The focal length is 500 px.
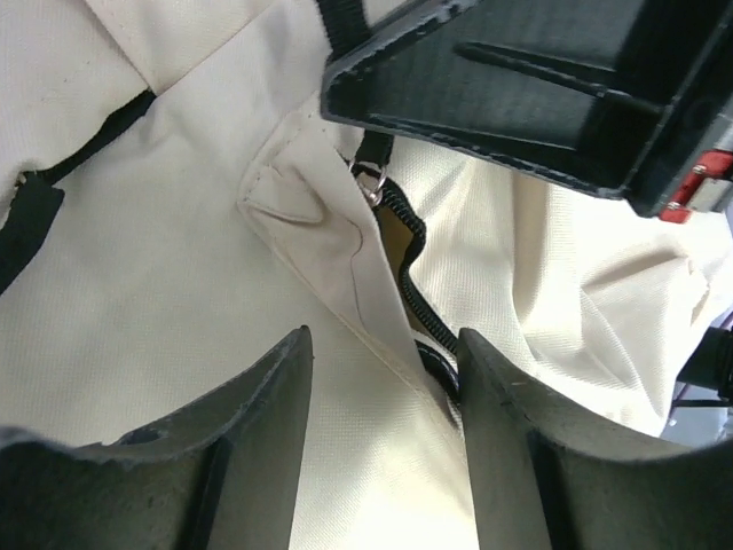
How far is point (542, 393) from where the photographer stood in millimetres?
93

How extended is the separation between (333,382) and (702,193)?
0.116m

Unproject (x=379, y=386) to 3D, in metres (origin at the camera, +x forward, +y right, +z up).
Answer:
(0.166, 0.005, -0.038)

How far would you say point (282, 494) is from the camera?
0.346 feet

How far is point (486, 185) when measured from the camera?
0.182 m

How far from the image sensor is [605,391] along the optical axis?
0.603ft

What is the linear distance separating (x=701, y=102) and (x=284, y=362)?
0.106m

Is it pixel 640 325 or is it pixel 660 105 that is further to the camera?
pixel 640 325

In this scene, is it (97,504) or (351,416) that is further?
(351,416)

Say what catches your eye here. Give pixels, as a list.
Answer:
- zipper [409, 290]

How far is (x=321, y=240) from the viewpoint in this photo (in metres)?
0.161

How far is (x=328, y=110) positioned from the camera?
0.122 metres

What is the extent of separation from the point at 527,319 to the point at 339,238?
75mm

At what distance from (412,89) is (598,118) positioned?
1.83 inches

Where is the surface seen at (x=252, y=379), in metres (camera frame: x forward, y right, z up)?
(0.102, -0.023, -0.021)

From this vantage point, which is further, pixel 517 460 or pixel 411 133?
pixel 411 133

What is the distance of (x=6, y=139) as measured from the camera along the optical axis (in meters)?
0.149

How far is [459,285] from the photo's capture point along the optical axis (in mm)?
170
